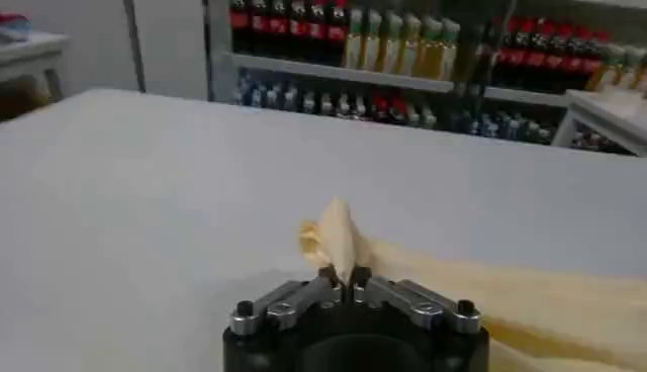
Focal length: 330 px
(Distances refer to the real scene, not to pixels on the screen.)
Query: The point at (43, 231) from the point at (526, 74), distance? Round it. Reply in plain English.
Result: Estimated: 1.51 m.
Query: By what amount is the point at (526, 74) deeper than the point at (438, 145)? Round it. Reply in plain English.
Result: About 0.73 m further away.
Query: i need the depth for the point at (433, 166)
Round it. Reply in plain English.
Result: Approximately 0.48 m.
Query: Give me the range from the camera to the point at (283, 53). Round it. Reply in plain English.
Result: 1.26 m from the camera.
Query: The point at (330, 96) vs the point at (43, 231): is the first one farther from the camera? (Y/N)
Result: Y
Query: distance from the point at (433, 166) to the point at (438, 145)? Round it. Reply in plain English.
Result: About 0.08 m.
